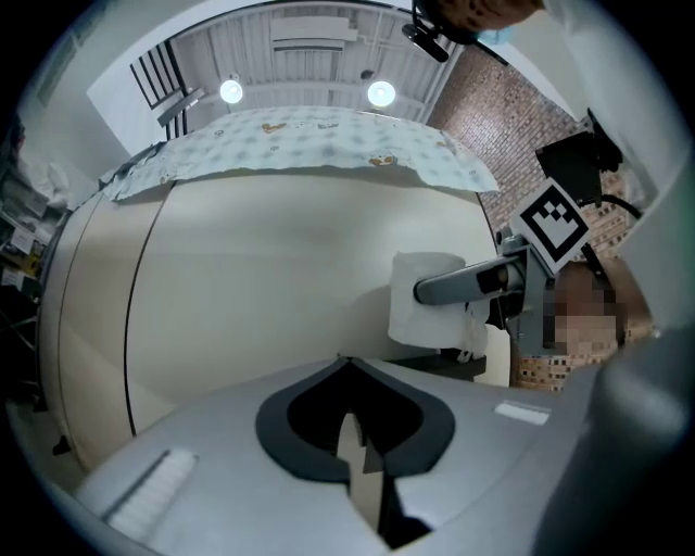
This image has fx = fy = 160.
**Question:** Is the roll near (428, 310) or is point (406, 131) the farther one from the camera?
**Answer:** Point (406, 131) is deeper.

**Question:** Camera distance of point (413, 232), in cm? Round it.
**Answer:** I'd say 31 centimetres.

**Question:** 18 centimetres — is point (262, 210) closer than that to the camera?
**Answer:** no

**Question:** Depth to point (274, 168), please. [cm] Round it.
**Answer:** I'd estimate 32 centimetres.

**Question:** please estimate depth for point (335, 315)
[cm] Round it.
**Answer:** The camera is 25 centimetres from point (335, 315).

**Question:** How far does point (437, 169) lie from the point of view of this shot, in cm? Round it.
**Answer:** Roughly 37 centimetres from the viewpoint.

